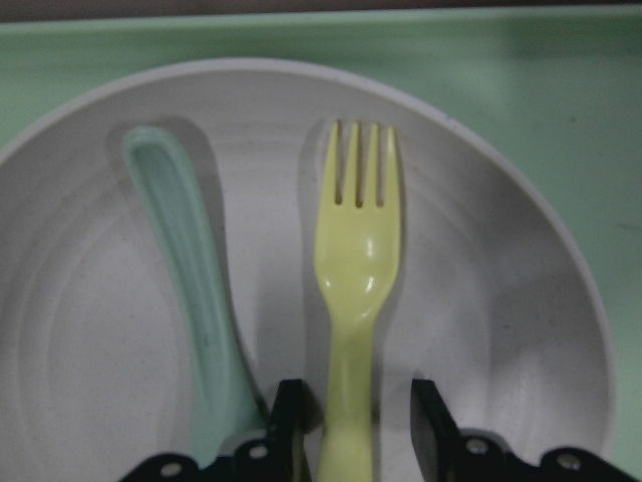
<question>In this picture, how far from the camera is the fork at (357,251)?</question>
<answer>Relative to the camera, the fork at (357,251) sits at a depth of 13.5 cm.</answer>
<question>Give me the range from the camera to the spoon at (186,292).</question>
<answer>The z-distance from the camera to the spoon at (186,292) is 13.9 cm.</answer>
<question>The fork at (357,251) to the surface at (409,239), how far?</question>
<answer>The segment joining the fork at (357,251) and the surface at (409,239) has a length of 1.8 cm.</answer>
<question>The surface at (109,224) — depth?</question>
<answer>The surface at (109,224) is at a depth of 13.7 cm.</answer>
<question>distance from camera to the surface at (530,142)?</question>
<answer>The camera is separated from the surface at (530,142) by 13.9 cm.</answer>
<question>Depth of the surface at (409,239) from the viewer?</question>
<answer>The z-distance from the camera to the surface at (409,239) is 14.2 cm.</answer>
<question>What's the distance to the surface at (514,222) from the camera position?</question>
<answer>Seen from the camera, the surface at (514,222) lies at a depth of 13.0 cm.</answer>
